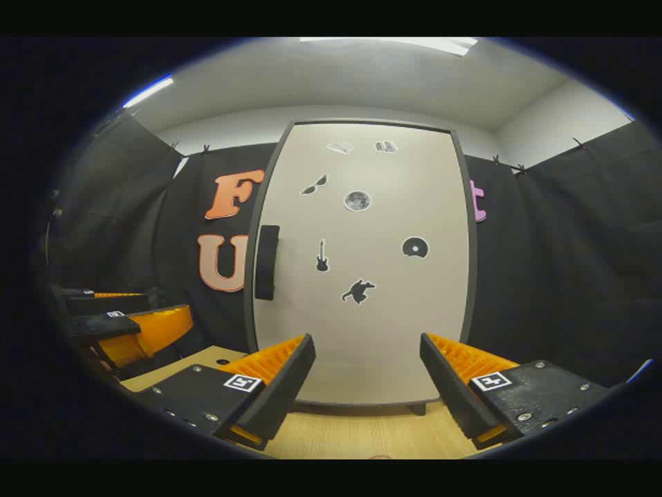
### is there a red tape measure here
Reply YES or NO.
NO

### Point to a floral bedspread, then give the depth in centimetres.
No floral bedspread in this image

### Find a black vertical handle. Give the pixel, then the depth in centimetres.
(266,262), 34.4 cm

